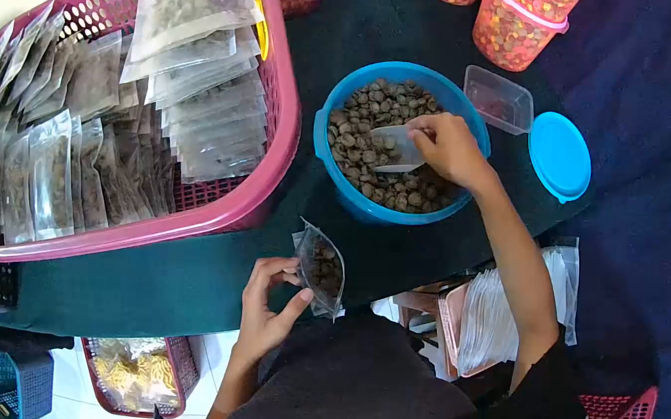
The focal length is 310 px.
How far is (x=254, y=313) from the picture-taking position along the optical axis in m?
0.30

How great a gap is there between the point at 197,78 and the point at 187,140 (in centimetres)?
11.7

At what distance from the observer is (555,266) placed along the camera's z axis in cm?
56.8

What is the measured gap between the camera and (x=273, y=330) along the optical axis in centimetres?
29.4

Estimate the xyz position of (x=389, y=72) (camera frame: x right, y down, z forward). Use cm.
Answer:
(7.5, -17.9, 37.2)

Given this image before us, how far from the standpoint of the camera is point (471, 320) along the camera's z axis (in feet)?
1.92

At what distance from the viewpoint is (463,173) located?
0.29 m

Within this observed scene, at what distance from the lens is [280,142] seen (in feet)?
0.62

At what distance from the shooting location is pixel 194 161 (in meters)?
0.42

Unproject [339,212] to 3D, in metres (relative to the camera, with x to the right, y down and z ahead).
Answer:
(0.007, 0.005, 0.576)

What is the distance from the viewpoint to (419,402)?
0.952 ft

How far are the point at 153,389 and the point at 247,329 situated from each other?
90.1 cm

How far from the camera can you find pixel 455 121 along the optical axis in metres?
0.30

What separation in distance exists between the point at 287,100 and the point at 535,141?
1.840ft

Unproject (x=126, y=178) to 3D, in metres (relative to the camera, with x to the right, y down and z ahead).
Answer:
(-0.296, -0.035, 0.358)
